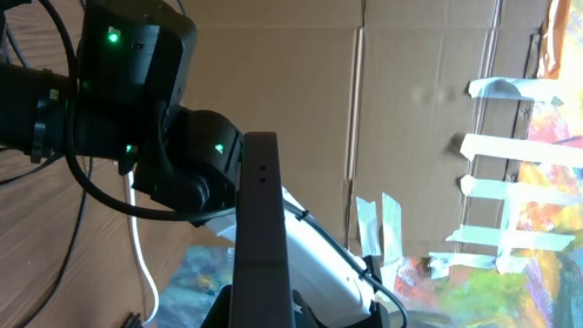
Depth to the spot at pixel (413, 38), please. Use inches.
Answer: 37.1
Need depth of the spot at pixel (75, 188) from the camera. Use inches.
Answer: 19.7
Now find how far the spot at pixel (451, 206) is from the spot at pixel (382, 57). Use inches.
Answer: 17.0
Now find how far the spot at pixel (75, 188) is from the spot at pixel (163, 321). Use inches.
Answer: 32.6
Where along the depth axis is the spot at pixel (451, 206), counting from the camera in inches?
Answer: 40.7
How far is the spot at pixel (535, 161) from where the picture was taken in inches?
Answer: 39.4
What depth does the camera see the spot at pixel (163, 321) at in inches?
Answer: 46.3
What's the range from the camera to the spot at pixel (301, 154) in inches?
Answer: 39.7
